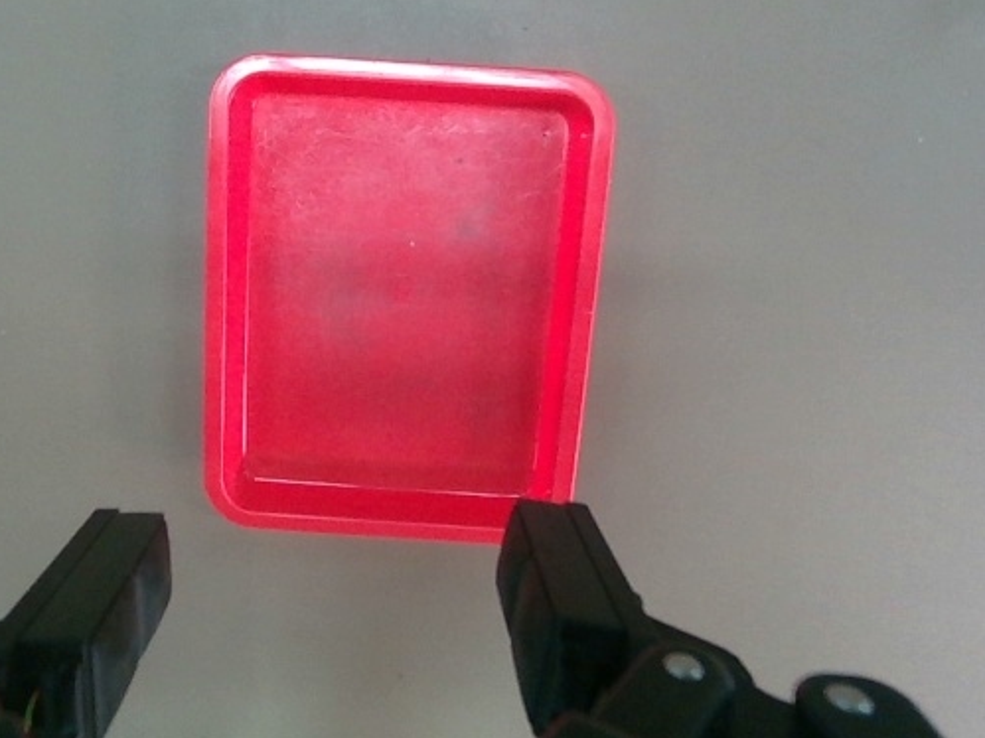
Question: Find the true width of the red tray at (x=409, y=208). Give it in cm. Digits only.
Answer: 26.5

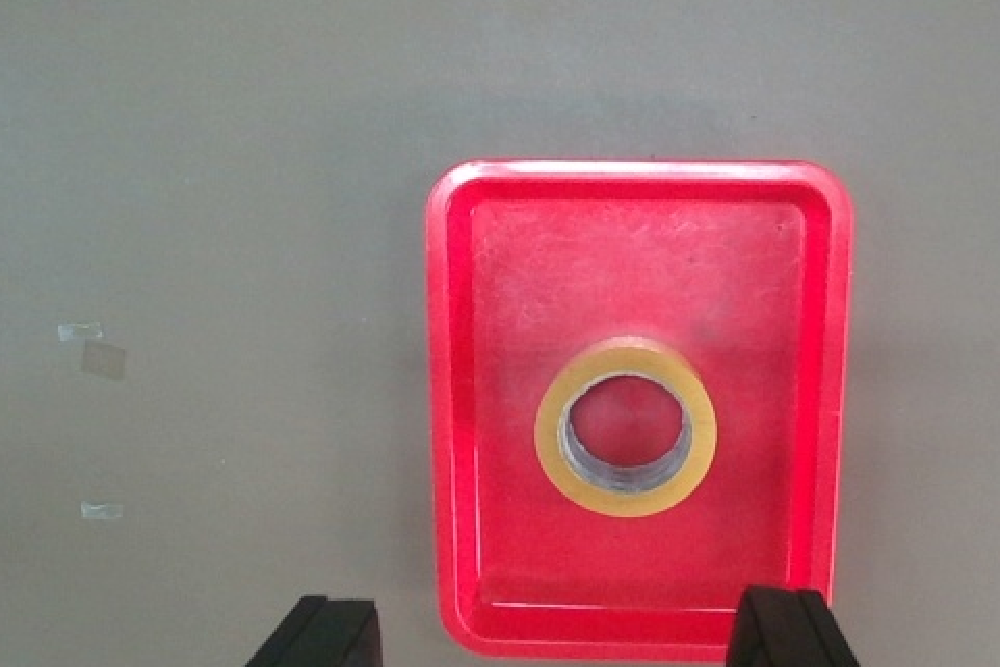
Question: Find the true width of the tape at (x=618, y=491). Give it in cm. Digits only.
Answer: 11.2

